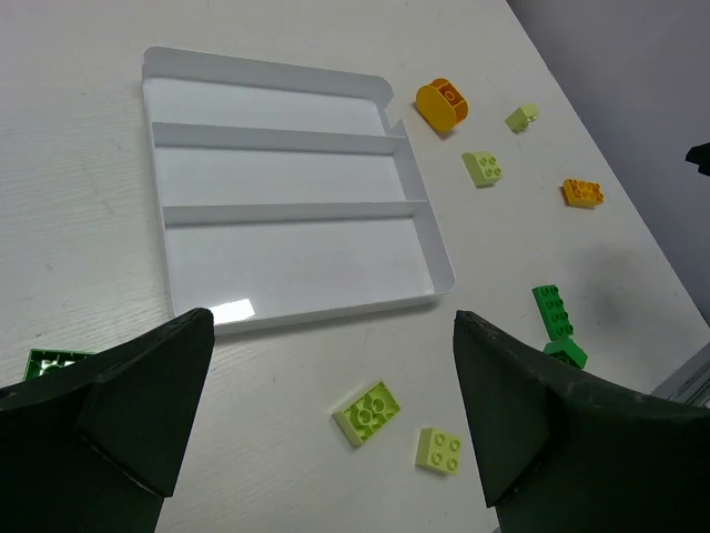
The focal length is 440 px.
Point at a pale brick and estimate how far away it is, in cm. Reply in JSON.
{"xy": [440, 450], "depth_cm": 37.7}
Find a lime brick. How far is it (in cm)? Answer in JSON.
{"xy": [367, 412], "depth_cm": 36.0}
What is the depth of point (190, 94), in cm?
42.3
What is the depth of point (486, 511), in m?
0.393
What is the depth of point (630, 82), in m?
0.700
